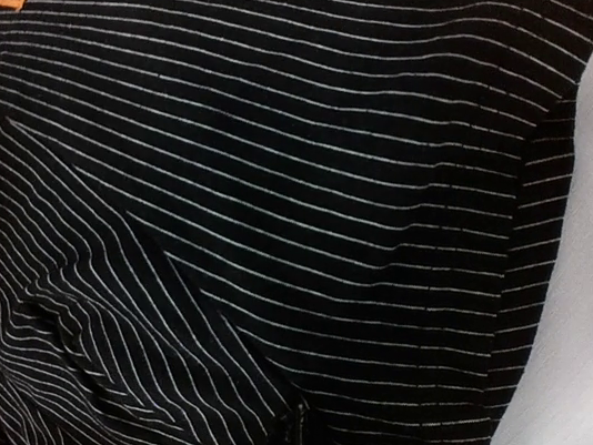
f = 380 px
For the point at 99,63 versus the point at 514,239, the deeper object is the point at 99,63.
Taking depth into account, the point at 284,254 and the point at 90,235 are 6.4 cm apart.
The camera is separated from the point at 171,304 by 10.5 cm.
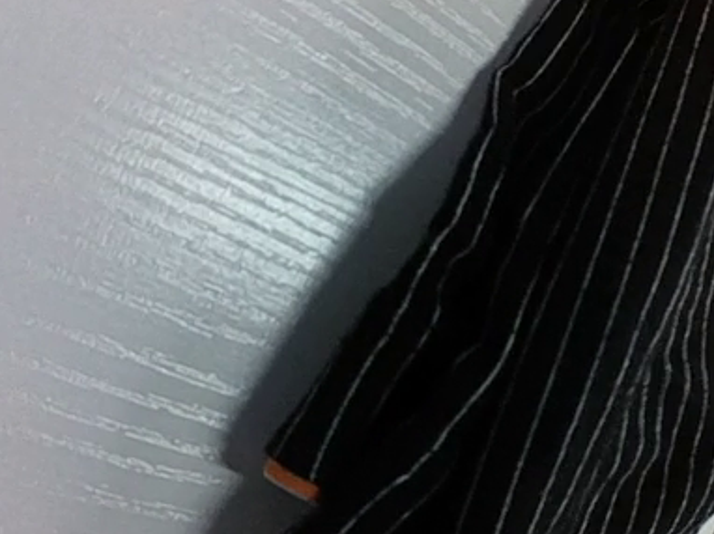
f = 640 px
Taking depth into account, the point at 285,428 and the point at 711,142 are 7.7 cm apart.
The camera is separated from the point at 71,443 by 7.3 cm.
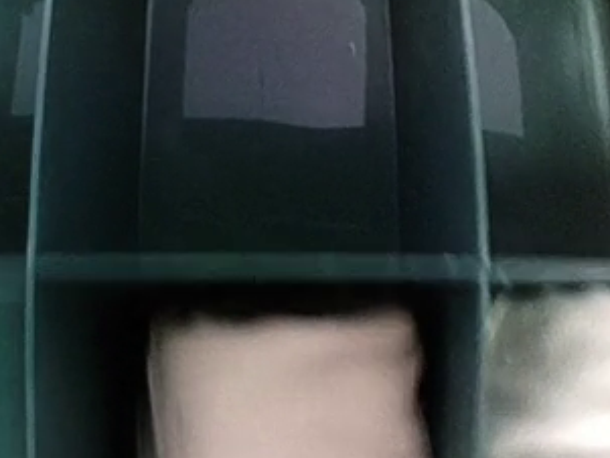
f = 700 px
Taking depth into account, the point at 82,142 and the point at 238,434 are 5.3 cm apart.
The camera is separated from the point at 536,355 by 11.3 cm.
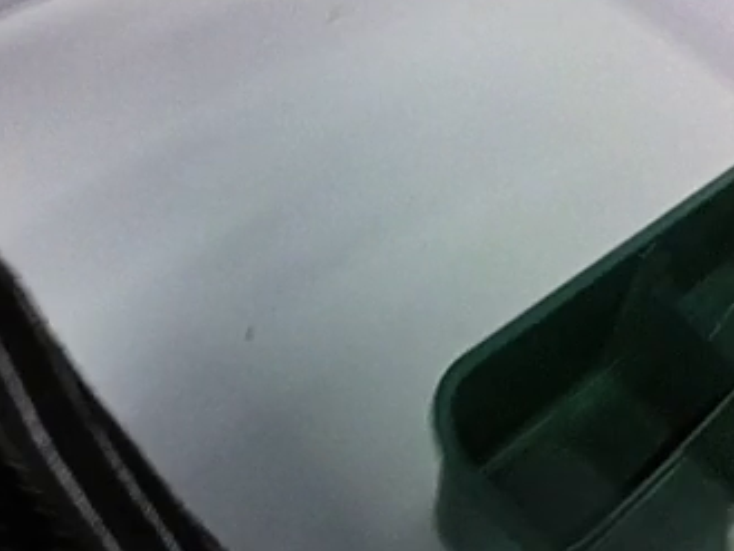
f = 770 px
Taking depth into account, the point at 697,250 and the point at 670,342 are 5.6 cm apart.
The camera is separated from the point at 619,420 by 31.2 cm.
